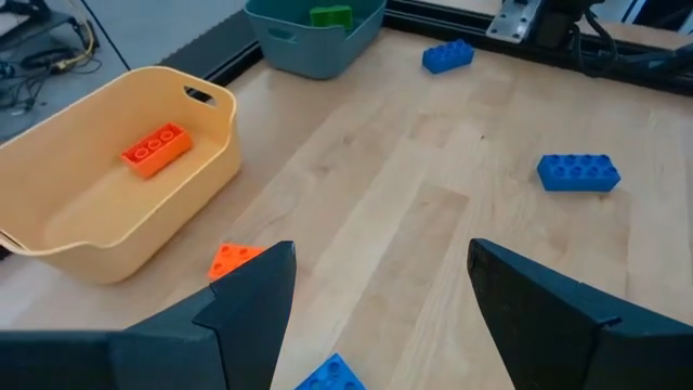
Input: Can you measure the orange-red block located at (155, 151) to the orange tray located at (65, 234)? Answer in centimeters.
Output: Close to 11.2cm.
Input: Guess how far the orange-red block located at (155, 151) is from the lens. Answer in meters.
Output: It's 0.365m away.
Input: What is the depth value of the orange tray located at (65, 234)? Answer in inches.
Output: 12.8in.
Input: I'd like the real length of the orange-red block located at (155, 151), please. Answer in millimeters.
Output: 64mm, roughly.
